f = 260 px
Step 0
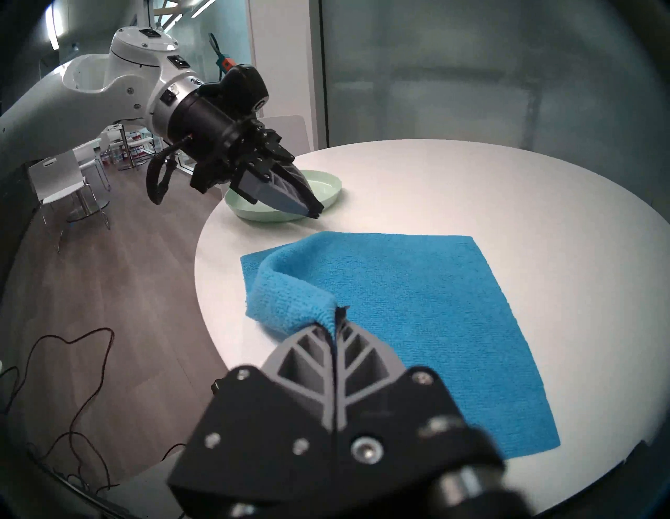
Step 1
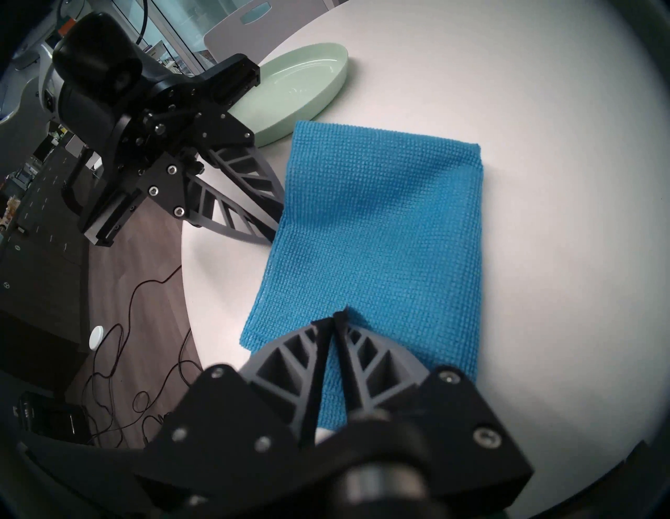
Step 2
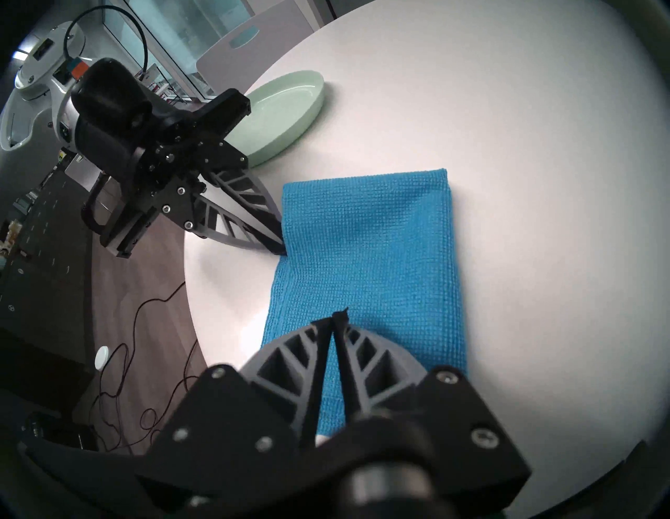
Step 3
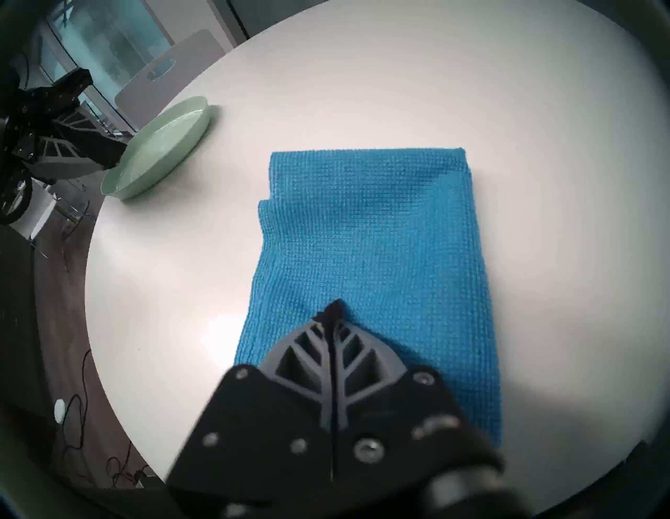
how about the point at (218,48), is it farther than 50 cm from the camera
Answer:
yes
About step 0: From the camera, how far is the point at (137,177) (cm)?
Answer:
approximately 346.7 cm
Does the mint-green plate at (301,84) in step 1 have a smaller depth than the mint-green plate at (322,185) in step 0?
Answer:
yes
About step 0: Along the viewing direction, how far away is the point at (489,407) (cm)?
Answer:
approximately 13.6 cm
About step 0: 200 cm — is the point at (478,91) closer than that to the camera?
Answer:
yes
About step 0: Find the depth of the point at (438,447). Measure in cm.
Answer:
approximately 4.8 cm
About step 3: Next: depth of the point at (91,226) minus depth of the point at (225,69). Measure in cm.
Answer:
approximately 170.6 cm
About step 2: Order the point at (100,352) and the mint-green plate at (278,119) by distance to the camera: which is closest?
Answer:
the mint-green plate at (278,119)
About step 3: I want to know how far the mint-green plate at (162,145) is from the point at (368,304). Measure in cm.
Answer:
approximately 37.4 cm
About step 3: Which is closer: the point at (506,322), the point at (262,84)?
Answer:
the point at (506,322)
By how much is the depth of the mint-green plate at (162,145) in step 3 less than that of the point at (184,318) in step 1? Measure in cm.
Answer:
91.5 cm
